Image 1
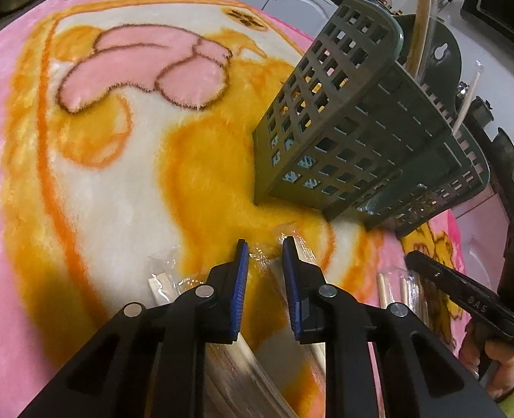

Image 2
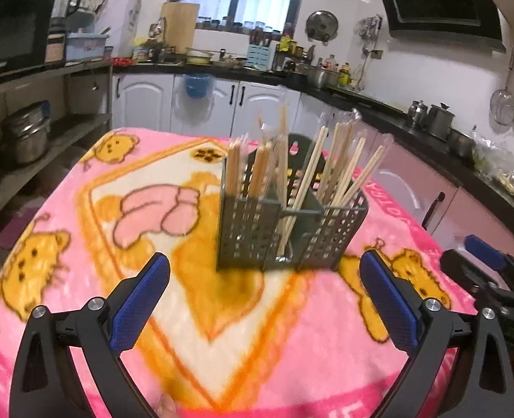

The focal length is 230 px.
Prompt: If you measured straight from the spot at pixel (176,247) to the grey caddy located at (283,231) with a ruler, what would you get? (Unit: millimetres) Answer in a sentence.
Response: The spot at pixel (176,247) and the grey caddy located at (283,231) sit about 145 mm from each other.

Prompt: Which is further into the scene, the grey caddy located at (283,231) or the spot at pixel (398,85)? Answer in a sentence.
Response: Comparing the grey caddy located at (283,231) with the spot at pixel (398,85), the object at greater depth is the spot at pixel (398,85).

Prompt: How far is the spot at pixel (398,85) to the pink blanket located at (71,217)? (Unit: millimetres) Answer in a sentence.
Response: The pink blanket located at (71,217) lies at a distance from the spot at pixel (398,85) of about 1715 mm.

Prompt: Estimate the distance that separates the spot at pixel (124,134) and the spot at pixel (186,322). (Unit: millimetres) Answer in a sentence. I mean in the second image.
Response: Measured in 3D, the distance from the spot at pixel (124,134) to the spot at pixel (186,322) is 567 mm.

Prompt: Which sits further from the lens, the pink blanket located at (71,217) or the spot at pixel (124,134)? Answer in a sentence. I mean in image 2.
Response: As for the spot at pixel (124,134) and the pink blanket located at (71,217), the farther away is the spot at pixel (124,134).

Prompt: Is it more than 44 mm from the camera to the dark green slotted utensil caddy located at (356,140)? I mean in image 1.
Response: yes

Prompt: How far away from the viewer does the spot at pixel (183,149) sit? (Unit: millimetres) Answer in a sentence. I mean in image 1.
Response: The distance from the camera to the spot at pixel (183,149) is 132 mm.

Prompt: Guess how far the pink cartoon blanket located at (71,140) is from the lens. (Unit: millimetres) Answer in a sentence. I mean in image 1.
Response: The z-distance from the camera to the pink cartoon blanket located at (71,140) is 96 mm.

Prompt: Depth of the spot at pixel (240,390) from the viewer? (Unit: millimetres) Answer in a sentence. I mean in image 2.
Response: Along the camera's viewing axis, the spot at pixel (240,390) is 170 mm out.

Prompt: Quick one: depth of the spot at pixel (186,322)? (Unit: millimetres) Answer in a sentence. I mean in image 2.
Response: Seen from the camera, the spot at pixel (186,322) lies at a depth of 220 mm.

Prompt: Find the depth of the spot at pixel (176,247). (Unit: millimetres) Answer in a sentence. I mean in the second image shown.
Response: The z-distance from the camera to the spot at pixel (176,247) is 305 mm.

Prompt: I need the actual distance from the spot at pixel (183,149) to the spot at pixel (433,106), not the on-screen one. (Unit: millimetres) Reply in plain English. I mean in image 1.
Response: Straight-line distance, the spot at pixel (183,149) to the spot at pixel (433,106): 137 mm.

